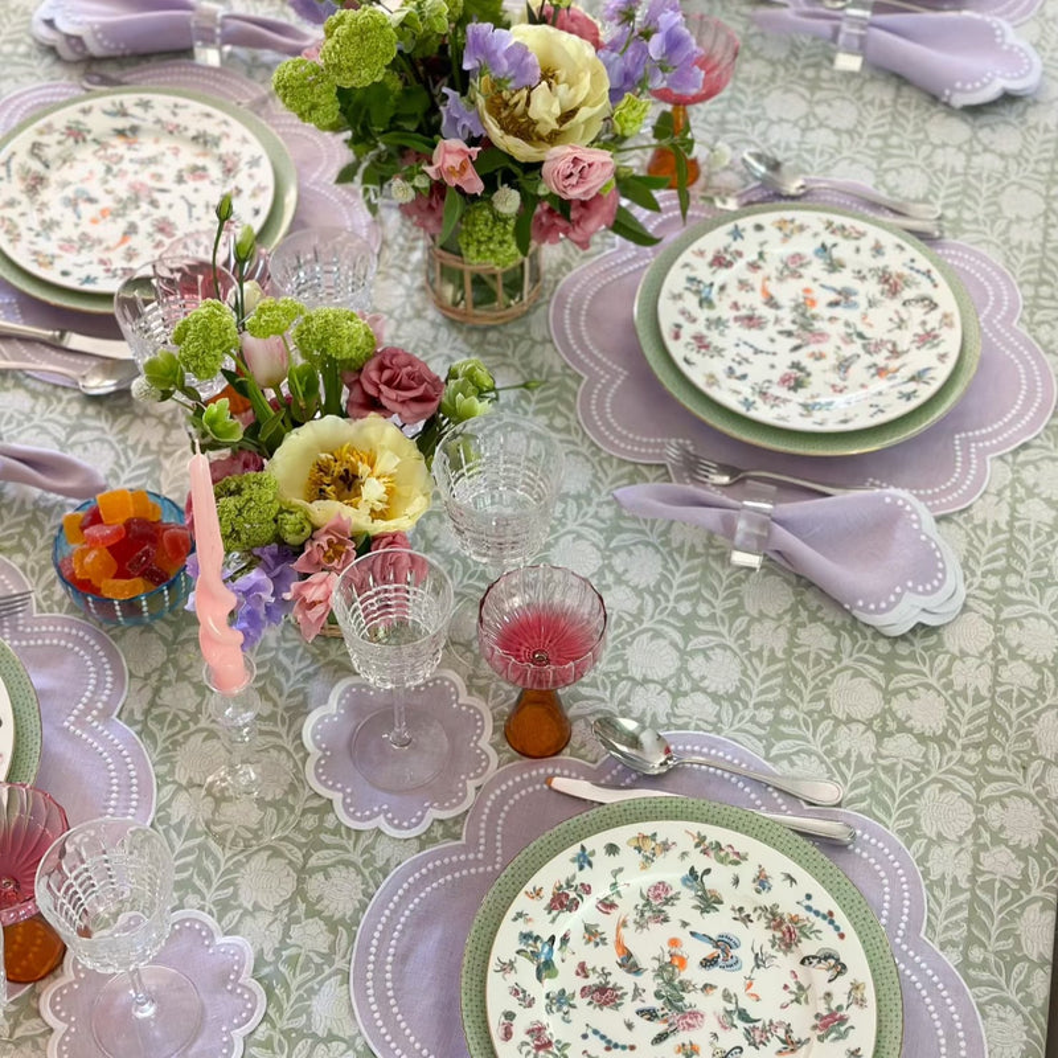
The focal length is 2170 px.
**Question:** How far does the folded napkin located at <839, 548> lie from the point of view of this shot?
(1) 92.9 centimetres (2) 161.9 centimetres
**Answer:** (2)

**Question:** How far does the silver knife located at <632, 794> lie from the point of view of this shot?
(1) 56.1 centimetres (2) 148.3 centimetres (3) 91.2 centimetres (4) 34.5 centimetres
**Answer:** (2)

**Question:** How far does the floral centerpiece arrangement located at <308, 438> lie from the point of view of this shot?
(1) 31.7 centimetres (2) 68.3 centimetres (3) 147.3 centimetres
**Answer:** (3)

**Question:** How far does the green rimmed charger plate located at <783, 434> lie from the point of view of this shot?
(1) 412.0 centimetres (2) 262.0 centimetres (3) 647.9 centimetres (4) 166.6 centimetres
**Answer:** (4)

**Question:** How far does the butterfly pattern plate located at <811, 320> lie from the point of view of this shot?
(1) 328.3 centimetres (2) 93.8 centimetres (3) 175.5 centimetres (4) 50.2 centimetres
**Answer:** (3)

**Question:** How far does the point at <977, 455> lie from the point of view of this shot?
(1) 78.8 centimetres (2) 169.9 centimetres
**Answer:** (2)

